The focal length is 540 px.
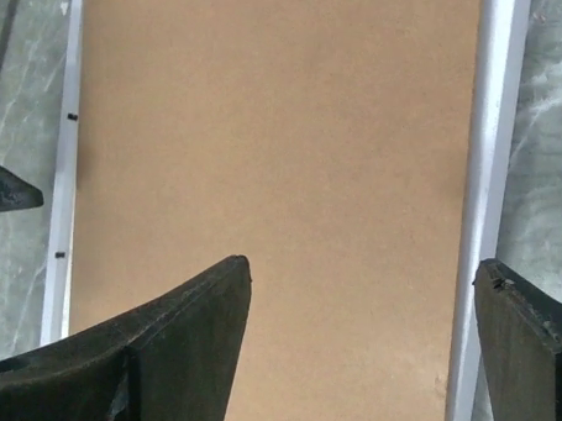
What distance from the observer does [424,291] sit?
20.6cm

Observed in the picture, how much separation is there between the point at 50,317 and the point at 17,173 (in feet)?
0.50

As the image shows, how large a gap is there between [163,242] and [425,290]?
0.18m

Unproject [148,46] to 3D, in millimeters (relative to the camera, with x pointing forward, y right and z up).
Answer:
(343, -78, 100)

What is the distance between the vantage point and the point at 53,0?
18.51 inches

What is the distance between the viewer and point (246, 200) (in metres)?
0.28

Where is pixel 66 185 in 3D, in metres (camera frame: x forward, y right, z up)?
(0.416, -0.150, 0.018)

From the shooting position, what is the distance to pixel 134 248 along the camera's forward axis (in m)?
0.35

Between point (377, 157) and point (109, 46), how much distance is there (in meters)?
0.23

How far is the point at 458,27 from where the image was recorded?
0.638ft

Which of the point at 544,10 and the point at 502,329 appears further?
the point at 544,10

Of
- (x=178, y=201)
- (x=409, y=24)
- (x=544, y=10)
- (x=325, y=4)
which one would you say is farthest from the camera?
(x=178, y=201)

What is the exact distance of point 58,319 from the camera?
42.7cm

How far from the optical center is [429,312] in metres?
0.20

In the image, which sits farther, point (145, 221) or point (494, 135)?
point (145, 221)

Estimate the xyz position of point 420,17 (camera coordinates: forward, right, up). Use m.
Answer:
(0.209, 0.056, 0.078)

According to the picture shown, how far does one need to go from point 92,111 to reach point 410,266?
0.27 m

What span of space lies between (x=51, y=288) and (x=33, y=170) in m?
0.12

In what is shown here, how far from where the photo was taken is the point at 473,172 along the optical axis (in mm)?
193

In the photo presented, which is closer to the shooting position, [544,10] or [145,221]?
[544,10]

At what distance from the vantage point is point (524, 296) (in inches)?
3.98

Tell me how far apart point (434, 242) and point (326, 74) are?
94 millimetres

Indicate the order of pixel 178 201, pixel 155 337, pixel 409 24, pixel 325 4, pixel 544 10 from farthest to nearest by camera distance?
pixel 178 201 → pixel 325 4 → pixel 409 24 → pixel 544 10 → pixel 155 337
